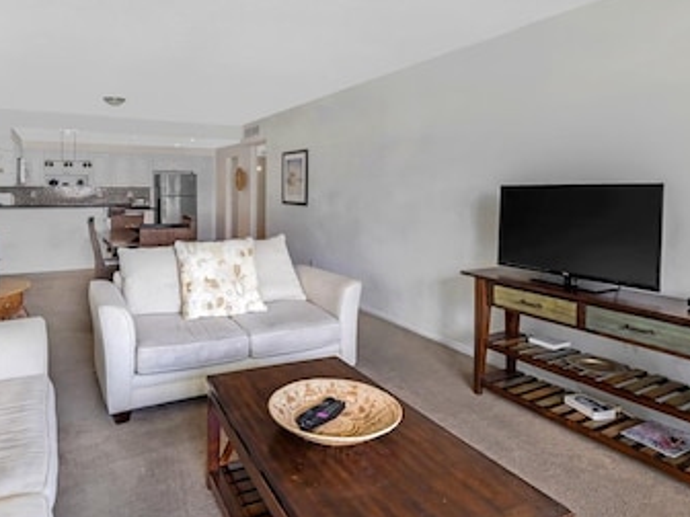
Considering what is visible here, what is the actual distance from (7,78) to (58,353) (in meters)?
2.43

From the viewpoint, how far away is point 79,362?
10.5ft

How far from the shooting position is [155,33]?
9.17 feet

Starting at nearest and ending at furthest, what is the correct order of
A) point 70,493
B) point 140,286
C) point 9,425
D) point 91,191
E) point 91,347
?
point 9,425 < point 70,493 < point 140,286 < point 91,347 < point 91,191

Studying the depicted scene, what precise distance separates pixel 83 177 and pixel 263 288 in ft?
20.1

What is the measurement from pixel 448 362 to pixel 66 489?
2339 mm

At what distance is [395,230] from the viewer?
419cm

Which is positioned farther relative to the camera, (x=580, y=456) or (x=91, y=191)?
(x=91, y=191)

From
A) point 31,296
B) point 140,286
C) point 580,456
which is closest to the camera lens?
point 580,456

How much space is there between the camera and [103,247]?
5.48 m

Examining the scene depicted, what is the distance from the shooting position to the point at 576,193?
8.27ft

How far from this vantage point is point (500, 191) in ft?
10.1

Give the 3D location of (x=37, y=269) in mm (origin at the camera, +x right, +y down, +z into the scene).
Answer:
(-4376, 132, 6504)

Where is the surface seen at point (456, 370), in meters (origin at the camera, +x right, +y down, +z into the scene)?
(0.69, 0.69, 3.29)

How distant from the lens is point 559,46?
9.21 ft

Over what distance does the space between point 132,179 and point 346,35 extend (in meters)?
6.37

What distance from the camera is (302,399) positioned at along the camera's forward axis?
1748mm

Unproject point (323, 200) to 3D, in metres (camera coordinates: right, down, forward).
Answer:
(-0.27, -0.67, 5.20)

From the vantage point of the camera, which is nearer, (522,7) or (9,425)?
(9,425)

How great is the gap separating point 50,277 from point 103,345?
458 cm

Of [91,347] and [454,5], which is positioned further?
[91,347]

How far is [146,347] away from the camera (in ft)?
7.82

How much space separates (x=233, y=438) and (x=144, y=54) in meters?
2.81
